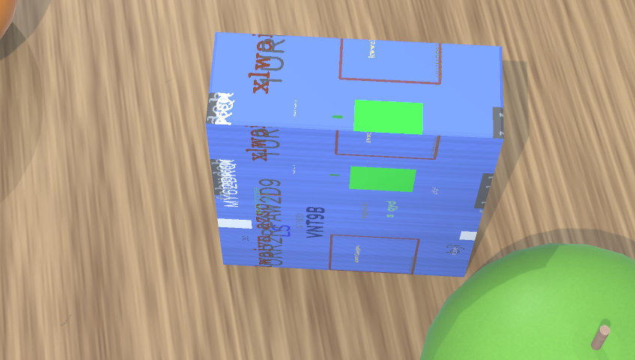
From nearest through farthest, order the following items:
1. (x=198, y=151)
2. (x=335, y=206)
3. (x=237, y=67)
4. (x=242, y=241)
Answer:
1. (x=237, y=67)
2. (x=335, y=206)
3. (x=242, y=241)
4. (x=198, y=151)

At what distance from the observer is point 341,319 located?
0.393 metres

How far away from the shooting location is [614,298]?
31.8cm

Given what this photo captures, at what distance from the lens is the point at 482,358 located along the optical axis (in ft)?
1.038

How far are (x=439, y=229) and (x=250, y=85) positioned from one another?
7.8 centimetres

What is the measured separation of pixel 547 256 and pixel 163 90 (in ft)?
0.517

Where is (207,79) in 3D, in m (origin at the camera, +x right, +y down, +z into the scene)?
(-0.037, -0.034, 0.434)

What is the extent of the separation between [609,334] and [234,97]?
4.36 inches

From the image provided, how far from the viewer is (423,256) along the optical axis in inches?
15.27

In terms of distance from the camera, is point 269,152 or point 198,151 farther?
point 198,151

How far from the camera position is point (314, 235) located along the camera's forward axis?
379 mm

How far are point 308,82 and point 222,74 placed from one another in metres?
0.022

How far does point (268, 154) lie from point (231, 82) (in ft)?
0.072

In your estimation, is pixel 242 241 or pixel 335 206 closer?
pixel 335 206

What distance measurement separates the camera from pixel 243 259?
39.7 centimetres

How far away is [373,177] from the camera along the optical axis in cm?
34.5

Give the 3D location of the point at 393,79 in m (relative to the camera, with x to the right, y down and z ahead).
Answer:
(0.020, -0.026, 0.330)

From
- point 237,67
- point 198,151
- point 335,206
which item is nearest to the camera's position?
point 237,67

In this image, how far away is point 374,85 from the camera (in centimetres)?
32.9

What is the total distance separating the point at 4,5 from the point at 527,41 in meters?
0.177

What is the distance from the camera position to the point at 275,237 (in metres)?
0.381

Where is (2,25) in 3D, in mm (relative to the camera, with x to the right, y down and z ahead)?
(-102, -50, 414)
